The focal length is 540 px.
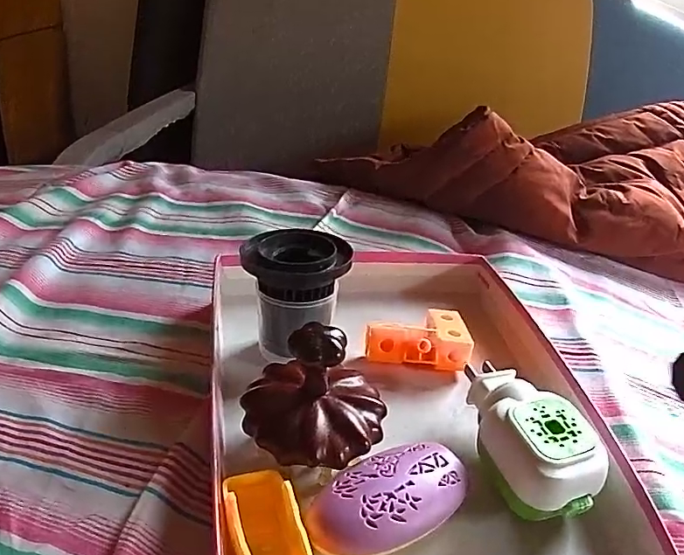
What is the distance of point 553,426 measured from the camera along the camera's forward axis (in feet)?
0.711

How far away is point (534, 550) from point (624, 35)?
3.412 ft

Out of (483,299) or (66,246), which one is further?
(66,246)

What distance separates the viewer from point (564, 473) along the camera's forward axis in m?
0.196

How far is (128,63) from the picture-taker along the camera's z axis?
128.6 centimetres

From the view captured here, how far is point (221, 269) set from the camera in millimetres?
339

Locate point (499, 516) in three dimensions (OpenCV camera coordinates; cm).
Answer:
(7.4, 10.4, 21.9)

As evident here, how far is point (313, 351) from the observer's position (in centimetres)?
21.0

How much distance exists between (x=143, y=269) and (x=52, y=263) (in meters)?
0.076

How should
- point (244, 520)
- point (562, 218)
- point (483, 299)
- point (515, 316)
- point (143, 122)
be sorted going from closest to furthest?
point (244, 520) < point (515, 316) < point (483, 299) < point (562, 218) < point (143, 122)

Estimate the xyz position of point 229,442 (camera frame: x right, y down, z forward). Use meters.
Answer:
(-0.054, 0.078, 0.243)

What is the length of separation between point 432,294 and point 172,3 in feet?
3.280

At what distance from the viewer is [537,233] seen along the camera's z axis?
0.489 metres

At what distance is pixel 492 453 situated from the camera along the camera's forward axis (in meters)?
0.221

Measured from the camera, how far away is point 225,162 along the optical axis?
108.7cm

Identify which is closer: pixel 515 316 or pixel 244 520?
pixel 244 520

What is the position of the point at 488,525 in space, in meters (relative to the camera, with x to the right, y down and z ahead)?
(0.068, 0.106, 0.214)

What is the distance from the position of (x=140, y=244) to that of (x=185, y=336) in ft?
0.451

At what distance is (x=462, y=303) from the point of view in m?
0.372

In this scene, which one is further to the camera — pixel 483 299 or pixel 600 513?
pixel 483 299

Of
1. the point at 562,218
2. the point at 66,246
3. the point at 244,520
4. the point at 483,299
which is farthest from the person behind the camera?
the point at 562,218

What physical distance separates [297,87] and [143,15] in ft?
1.393

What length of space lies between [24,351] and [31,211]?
8.74 inches
